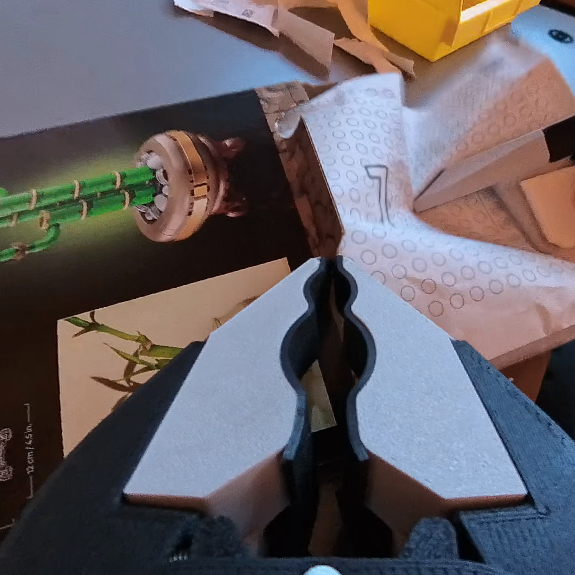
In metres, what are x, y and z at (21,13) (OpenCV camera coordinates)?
(-0.246, -0.259, 0.446)

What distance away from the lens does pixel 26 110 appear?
36.7 cm

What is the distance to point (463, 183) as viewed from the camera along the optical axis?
0.643 ft

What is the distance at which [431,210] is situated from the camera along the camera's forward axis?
0.692 ft

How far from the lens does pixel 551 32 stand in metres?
0.530

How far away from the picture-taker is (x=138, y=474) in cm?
7.0

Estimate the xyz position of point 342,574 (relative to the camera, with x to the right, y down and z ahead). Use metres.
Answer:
(0.007, 0.036, 0.050)

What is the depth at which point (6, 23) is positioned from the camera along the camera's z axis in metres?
0.434

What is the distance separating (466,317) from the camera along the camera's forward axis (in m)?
0.169

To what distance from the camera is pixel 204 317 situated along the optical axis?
0.589 feet

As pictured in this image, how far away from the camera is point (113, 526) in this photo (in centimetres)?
6.3
